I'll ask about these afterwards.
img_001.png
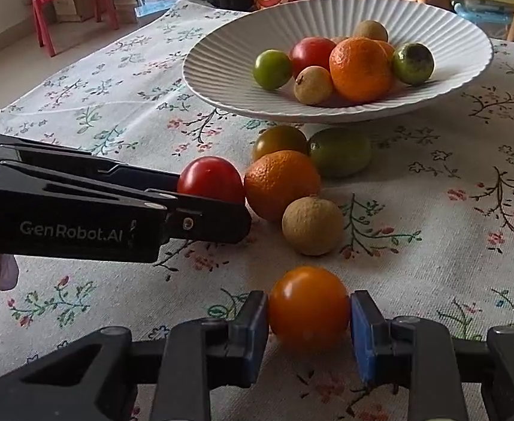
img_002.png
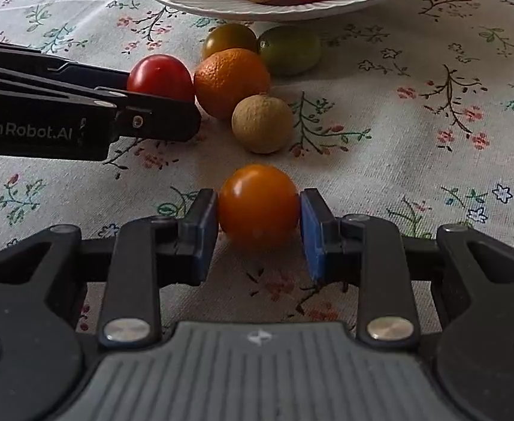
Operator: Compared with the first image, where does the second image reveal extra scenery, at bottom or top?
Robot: bottom
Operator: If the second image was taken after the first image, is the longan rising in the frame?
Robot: yes
